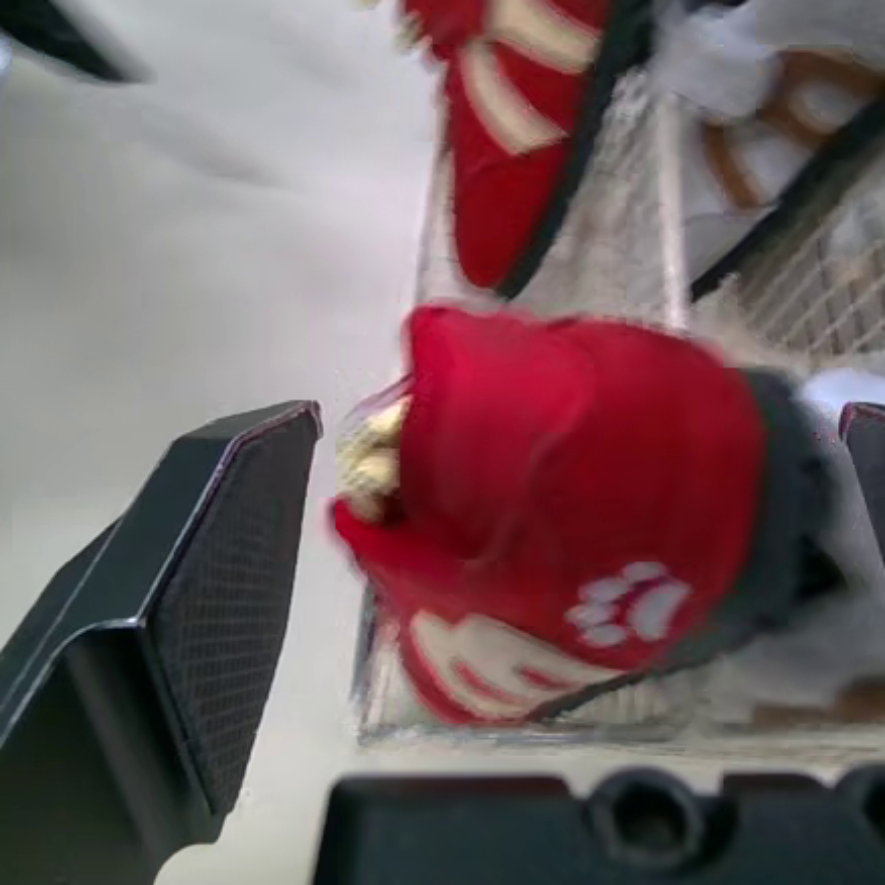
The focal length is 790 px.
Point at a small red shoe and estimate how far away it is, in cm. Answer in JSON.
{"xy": [584, 526], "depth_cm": 10.7}
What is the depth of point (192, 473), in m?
0.072
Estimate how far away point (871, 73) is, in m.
0.202
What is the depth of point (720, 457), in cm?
11.3
